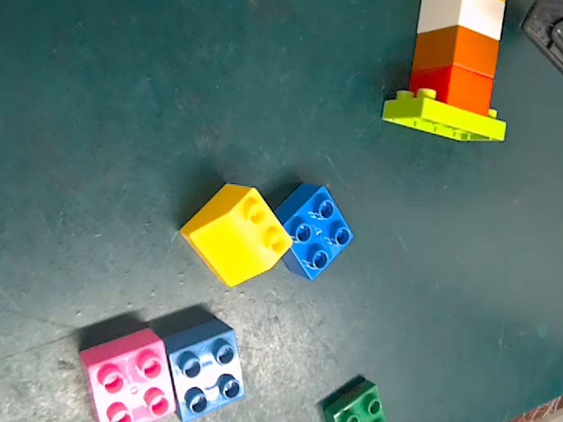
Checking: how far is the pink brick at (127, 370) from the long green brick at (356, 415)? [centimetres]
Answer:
13.4 centimetres.
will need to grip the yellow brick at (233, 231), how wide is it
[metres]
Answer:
0.035 metres.
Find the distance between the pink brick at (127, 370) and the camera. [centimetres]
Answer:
22.9 centimetres.
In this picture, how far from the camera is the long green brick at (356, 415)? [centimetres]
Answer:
30.5 centimetres.
